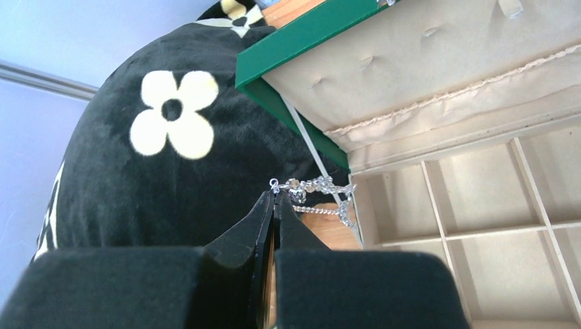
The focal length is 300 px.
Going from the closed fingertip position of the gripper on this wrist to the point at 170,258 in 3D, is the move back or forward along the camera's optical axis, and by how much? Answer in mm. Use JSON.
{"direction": "back", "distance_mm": 116}

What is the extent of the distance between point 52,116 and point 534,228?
868mm

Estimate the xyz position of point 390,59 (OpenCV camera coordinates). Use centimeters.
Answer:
(6.9, -7.0, 19.8)

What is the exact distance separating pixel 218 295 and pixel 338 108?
22.1cm

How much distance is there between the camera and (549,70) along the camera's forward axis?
8.21 inches

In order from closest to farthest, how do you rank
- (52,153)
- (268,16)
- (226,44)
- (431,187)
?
(431,187) → (226,44) → (268,16) → (52,153)

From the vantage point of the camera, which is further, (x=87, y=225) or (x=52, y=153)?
(x=52, y=153)

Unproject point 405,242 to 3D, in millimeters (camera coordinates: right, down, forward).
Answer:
(126, 85, 315)

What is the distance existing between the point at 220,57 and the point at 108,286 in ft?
1.17

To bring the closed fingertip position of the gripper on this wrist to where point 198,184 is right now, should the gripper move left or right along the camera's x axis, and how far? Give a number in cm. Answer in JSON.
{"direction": "left", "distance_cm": 8.1}

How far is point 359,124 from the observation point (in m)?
0.27

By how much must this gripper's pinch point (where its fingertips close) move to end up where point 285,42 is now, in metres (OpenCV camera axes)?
(0.005, -0.092, 0.029)

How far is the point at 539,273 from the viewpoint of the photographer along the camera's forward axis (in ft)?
0.86

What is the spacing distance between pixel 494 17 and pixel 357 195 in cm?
19.4

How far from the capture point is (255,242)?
0.09m

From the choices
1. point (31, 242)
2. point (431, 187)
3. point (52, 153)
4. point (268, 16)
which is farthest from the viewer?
point (52, 153)

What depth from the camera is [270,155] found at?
289mm

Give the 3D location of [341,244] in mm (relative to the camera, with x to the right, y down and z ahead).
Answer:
(68, 104, 374)

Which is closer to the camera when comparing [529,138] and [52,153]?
[529,138]

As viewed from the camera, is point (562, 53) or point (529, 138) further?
point (529, 138)

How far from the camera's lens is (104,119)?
1.035 ft

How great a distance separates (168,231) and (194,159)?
0.262ft

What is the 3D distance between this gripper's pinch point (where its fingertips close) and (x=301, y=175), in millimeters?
173

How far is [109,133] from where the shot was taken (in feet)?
1.00

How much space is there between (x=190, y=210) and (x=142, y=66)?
0.574 feet

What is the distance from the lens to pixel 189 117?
285 mm

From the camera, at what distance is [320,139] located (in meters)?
0.27
